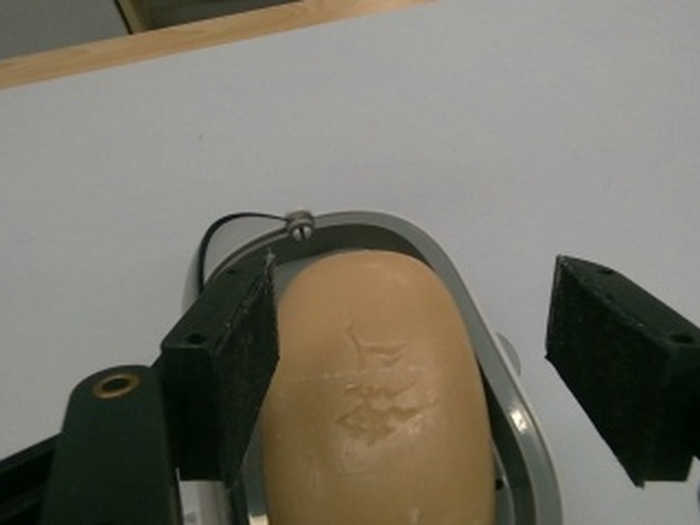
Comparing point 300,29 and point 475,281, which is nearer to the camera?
point 475,281

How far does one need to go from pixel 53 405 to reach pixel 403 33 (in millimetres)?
282

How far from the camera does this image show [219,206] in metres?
0.231

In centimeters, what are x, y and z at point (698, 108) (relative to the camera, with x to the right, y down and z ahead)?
(19.2, -8.5, 25.3)

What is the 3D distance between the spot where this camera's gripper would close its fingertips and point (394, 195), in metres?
0.123

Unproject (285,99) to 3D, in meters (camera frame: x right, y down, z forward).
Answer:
(-0.037, -0.095, 0.277)

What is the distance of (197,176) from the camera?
0.245 metres

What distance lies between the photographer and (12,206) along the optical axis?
240 mm

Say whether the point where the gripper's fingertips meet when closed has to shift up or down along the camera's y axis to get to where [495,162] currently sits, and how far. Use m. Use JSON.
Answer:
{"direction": "up", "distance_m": 0.058}

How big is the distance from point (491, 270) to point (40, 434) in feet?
0.604

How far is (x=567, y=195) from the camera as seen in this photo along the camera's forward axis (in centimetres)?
22.3

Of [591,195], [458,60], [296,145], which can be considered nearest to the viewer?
[591,195]

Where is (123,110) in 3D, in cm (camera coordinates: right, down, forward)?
(-13.1, -8.9, 27.9)

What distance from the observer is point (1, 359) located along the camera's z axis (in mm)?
191

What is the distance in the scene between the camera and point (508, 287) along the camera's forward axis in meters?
0.197

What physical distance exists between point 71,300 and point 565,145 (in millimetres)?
246

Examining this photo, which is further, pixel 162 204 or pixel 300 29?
pixel 300 29

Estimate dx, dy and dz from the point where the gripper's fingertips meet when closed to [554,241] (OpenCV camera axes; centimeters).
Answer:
(7.8, -1.7, 9.5)

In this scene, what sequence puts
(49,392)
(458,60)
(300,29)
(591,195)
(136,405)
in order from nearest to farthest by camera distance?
(136,405)
(49,392)
(591,195)
(458,60)
(300,29)

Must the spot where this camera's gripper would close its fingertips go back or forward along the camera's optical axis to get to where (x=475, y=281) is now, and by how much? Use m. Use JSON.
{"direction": "forward", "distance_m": 0.086}

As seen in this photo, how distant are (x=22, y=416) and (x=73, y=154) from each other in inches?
5.68

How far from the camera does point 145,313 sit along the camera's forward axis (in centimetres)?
20.0

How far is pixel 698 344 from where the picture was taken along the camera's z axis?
6.5 cm

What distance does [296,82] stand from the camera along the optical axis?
0.935 ft

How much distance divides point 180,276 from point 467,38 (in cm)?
23.2

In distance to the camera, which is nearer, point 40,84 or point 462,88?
point 462,88

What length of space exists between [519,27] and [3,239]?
320 millimetres
